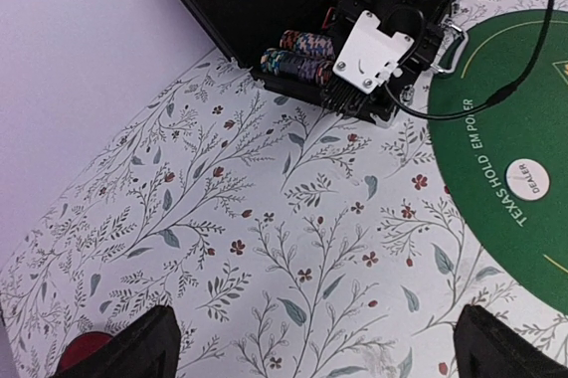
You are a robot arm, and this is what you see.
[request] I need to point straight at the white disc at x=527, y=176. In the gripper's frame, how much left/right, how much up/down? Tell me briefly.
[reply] It's 0.215 m to the right and 0.060 m down.
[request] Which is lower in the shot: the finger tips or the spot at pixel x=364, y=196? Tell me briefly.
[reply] The finger tips are lower in the shot.
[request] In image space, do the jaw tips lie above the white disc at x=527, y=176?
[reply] No.
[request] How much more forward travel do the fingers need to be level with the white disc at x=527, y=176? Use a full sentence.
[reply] For the fingertips to be even with the white disc at x=527, y=176, the arm must advance 0.200 m.
